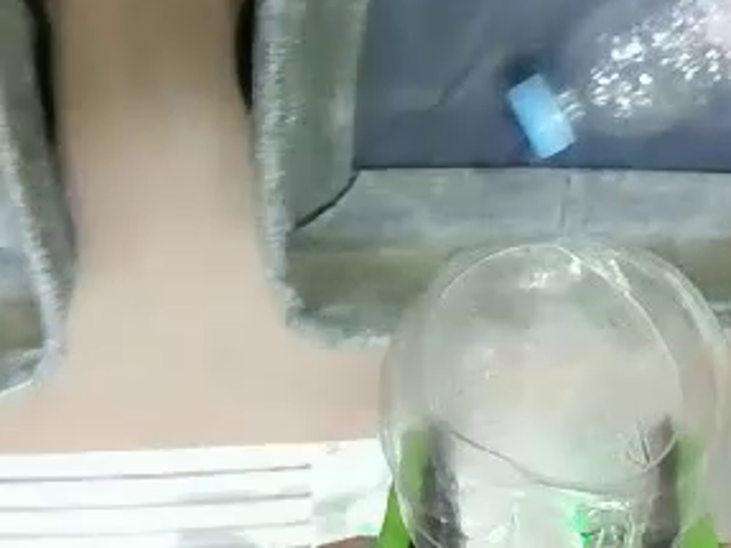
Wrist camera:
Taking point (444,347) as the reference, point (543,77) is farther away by 20.7 cm.
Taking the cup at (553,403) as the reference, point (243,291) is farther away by 27.1 cm.
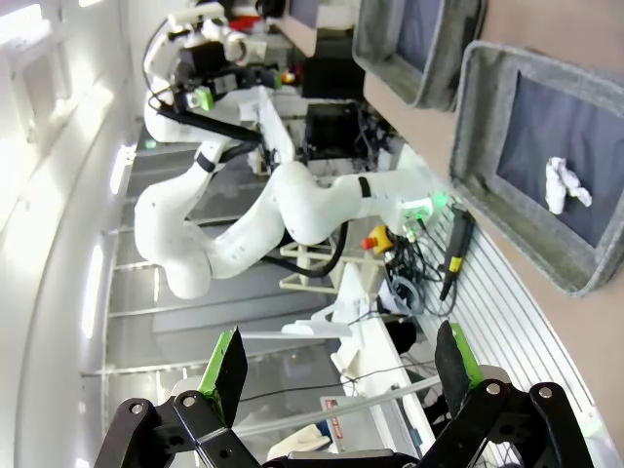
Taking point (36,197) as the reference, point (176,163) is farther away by 291.2 cm.
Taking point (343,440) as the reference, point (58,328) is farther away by 105.0 cm.
